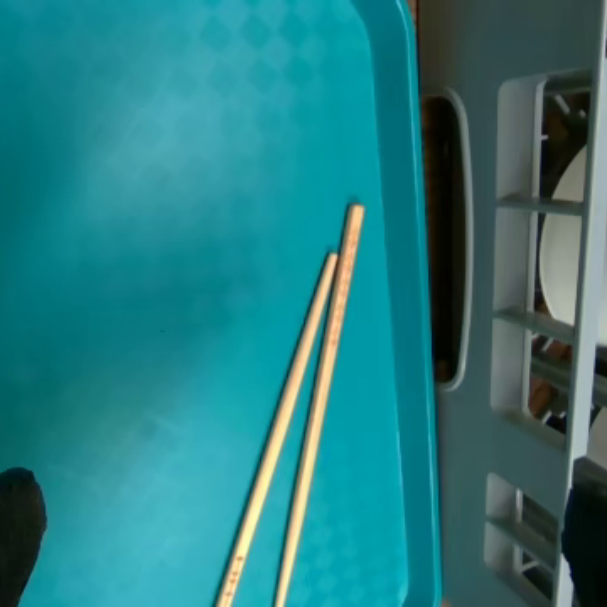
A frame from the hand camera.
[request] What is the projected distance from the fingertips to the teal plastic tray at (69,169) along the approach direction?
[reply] 15.5 cm along the approach axis.
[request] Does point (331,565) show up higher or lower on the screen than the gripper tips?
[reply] In the picture, point (331,565) appears lower than the gripper tips.
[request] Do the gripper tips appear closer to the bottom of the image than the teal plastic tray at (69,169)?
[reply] Yes.
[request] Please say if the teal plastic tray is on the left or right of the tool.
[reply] Left.
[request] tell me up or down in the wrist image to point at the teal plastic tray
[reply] I'd say up.
